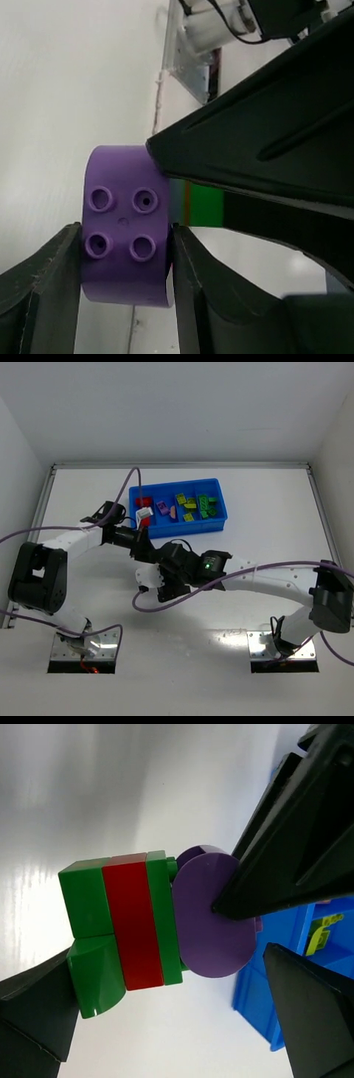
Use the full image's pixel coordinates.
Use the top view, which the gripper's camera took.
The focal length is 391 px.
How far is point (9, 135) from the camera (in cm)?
28.0
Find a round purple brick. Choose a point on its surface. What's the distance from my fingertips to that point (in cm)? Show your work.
Where the fingertips would meet: pixel (127, 236), depth ≈ 14.9 cm
Round purple brick: pixel (126, 291), depth ≈ 14.1 cm
Ahead = object depth − fingertip depth = 14.1 − 14.9 = -0.8 cm
Right of the fingertips ≈ 0.0 cm
Down from the fingertips ≈ 1.9 cm
Straight-line distance = √(ahead² + right² + down²) = √((-0.8)² + 0.0² + 1.9²) = 2.1 cm
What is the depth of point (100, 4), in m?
0.388
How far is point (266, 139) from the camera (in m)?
0.121
